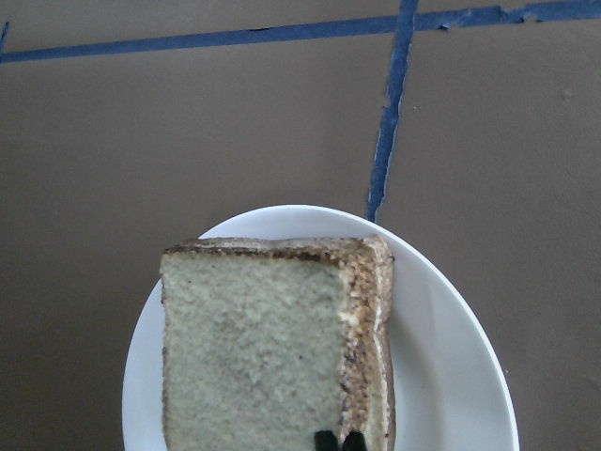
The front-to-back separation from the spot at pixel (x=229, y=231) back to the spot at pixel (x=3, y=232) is 0.145m.
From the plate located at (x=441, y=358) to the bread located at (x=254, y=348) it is 0.081m.
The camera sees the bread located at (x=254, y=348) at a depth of 0.161m.
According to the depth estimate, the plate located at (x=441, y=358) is 0.184m from the camera.
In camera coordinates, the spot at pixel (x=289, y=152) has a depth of 0.258m.
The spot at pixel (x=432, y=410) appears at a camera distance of 0.189m.
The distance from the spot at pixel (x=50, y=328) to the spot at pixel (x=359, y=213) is 0.256m.
